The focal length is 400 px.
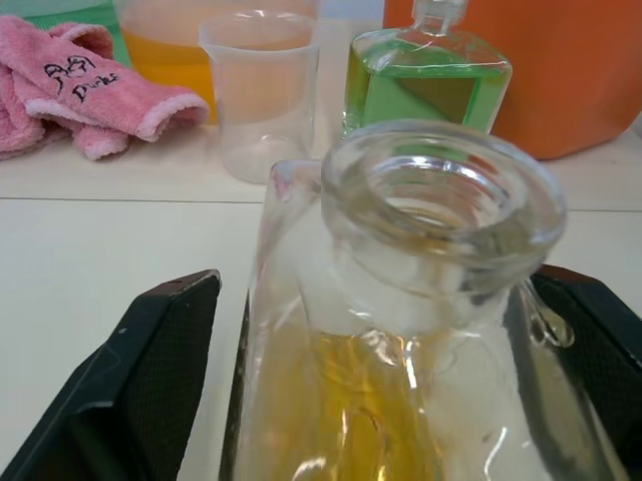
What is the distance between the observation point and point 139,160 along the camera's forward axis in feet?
0.885

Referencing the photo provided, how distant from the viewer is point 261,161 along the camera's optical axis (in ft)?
0.832

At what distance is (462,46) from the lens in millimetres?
231

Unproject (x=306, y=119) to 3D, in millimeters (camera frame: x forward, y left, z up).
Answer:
(248, 9, 75)

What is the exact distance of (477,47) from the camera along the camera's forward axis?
23.3 cm

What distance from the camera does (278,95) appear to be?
0.743 ft

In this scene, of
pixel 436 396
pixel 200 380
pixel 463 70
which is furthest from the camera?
pixel 463 70

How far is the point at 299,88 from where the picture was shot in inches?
9.01

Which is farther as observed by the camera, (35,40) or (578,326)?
(35,40)

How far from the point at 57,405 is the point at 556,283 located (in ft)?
0.277

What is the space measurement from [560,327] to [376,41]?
21.4 centimetres

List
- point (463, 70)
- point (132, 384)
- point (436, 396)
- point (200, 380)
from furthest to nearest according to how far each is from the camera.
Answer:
point (463, 70) > point (436, 396) > point (200, 380) > point (132, 384)

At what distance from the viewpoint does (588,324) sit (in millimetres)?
64

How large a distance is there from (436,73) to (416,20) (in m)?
0.036

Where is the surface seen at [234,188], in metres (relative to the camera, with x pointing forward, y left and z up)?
(0.258, 0.057, 0.033)

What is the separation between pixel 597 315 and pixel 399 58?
0.637ft

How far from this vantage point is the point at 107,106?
0.251 m

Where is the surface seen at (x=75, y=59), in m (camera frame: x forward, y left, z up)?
(0.263, 0.166, 0.121)

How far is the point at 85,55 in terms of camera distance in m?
0.269

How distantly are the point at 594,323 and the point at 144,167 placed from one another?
0.266 metres

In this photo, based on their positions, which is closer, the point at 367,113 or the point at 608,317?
the point at 608,317

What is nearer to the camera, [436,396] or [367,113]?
[436,396]
